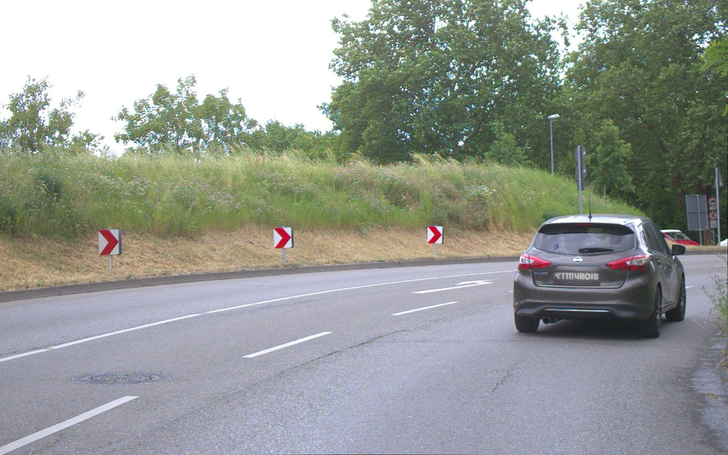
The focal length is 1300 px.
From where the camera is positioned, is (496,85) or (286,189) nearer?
(286,189)

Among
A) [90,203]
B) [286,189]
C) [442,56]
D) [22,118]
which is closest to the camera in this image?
[90,203]

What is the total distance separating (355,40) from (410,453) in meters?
66.4

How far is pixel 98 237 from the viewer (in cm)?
2913

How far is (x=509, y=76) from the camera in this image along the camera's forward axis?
240 ft

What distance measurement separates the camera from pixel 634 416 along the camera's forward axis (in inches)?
387

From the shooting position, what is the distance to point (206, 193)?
33.8 metres

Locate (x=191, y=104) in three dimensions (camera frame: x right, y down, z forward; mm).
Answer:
(-8101, -5599, 61988)

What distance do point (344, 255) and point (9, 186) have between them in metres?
11.1

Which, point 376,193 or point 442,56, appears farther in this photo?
point 442,56

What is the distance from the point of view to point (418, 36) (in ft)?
240

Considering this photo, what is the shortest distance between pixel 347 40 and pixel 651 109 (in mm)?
19448

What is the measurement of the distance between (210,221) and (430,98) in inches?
1503

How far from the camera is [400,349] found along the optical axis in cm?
1429

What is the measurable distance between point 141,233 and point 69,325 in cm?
1427

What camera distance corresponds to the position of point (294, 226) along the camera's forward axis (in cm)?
3614

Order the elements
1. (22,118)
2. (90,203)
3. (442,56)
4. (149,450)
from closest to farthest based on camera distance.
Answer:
(149,450) → (90,203) → (22,118) → (442,56)

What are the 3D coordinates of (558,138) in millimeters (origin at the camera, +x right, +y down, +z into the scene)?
(11189, -4794, 73938)

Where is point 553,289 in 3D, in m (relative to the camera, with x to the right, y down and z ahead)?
(2.25, 0.78, 15.29)

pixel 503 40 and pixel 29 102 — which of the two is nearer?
pixel 29 102

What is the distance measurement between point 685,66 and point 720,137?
469cm

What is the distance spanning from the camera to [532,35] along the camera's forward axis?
7154 centimetres

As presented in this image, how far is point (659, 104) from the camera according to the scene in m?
79.0
